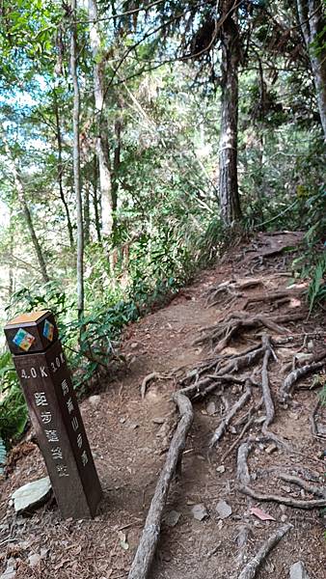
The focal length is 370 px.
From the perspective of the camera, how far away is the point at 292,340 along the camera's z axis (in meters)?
3.82

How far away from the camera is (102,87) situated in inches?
316

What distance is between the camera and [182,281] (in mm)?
6766

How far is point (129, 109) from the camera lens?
9.04 metres

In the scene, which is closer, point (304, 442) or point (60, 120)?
point (304, 442)

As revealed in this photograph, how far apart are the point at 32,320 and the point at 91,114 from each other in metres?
7.89

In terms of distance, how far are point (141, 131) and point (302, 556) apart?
9.30m

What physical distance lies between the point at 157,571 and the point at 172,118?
9.81 meters

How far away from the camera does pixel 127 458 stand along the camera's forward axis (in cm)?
296

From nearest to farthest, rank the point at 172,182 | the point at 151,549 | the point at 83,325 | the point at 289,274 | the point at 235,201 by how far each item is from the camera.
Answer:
1. the point at 151,549
2. the point at 83,325
3. the point at 289,274
4. the point at 235,201
5. the point at 172,182

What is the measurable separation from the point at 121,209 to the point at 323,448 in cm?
788

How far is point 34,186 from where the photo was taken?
1100 cm

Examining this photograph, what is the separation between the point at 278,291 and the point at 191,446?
8.40ft

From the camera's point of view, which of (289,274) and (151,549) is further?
(289,274)

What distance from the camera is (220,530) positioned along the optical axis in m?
2.19

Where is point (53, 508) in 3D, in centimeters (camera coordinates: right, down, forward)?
(-73, 146, 249)

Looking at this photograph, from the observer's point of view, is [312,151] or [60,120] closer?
[312,151]

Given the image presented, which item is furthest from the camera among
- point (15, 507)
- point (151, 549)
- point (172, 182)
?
point (172, 182)

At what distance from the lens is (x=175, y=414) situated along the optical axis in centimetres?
326

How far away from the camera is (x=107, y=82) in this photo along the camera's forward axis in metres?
8.28

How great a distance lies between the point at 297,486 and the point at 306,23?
4.81 m

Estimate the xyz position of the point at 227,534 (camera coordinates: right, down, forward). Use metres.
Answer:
(0.37, 1.41, 2.15)

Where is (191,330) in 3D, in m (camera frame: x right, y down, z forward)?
(0.37, 0.54, 4.88)
